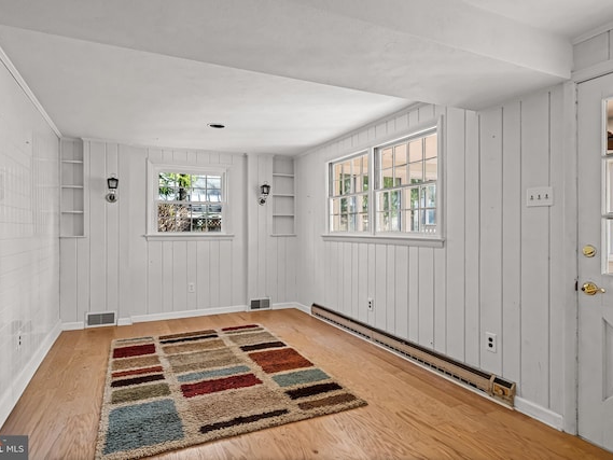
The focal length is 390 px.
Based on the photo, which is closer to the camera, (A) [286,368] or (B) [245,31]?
(B) [245,31]

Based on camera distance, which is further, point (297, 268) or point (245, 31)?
point (297, 268)

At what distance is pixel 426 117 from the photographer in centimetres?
349

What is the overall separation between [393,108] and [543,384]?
8.37 feet

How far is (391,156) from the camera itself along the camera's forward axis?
413 centimetres

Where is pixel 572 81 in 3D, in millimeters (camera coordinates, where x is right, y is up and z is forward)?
(1606, 898, 2365)

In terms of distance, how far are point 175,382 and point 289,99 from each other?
2597 millimetres

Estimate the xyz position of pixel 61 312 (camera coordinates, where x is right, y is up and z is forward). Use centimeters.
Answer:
(-304, -103, 473)

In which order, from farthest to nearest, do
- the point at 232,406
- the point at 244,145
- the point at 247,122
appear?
the point at 244,145, the point at 247,122, the point at 232,406

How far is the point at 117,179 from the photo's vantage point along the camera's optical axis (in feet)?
16.5

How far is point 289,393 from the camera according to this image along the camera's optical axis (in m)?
2.93

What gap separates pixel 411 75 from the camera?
2.25m

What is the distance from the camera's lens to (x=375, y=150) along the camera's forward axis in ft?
14.1

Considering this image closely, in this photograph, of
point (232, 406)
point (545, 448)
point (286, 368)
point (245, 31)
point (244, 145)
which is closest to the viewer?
point (245, 31)

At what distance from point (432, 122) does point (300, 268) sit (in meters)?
3.27

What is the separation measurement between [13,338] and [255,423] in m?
1.86

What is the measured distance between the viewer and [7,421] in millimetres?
2482

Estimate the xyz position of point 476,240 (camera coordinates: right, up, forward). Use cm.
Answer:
(133, -8, 304)

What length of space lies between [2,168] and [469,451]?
3.37 m

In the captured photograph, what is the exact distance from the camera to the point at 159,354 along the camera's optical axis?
3.83 m

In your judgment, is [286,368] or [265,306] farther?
[265,306]

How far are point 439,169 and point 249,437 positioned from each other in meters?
2.54

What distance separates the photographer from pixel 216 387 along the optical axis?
3.05m
